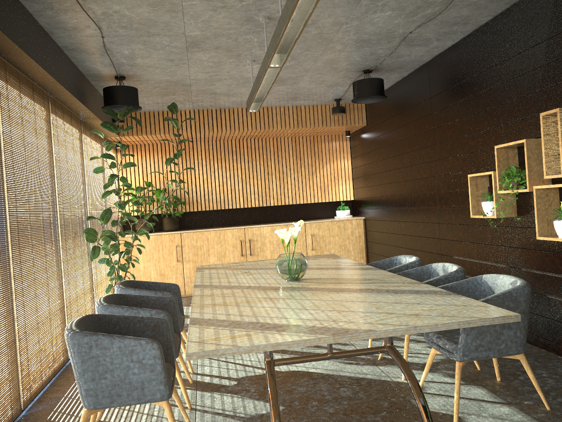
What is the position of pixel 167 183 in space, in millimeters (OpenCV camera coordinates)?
(-2365, -567, 10158)

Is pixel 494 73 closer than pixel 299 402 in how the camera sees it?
No

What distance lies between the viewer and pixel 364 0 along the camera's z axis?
4589mm

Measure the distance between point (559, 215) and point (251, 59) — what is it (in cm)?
391

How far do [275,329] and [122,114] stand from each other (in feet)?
15.5

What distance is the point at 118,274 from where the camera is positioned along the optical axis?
7.54 metres

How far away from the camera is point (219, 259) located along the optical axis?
952 centimetres

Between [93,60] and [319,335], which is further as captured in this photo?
[93,60]

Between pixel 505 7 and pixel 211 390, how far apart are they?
479 cm

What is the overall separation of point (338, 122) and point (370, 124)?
0.62m

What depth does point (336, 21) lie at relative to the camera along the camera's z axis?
16.6 feet

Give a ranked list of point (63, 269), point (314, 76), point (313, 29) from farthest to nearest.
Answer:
point (314, 76)
point (63, 269)
point (313, 29)

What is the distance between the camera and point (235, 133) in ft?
30.6

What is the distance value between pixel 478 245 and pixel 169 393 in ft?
13.9

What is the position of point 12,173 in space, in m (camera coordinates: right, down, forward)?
(-2.38, -0.33, 4.31)

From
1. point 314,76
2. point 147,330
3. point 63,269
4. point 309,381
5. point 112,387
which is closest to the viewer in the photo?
point 112,387

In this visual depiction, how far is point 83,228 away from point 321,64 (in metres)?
4.08

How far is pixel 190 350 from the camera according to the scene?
2424 millimetres

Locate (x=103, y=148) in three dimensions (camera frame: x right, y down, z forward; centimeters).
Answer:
(-310, -109, 850)

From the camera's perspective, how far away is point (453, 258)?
21.4ft

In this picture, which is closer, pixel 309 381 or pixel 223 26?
pixel 309 381

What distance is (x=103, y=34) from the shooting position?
196 inches

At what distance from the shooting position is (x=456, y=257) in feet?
21.1
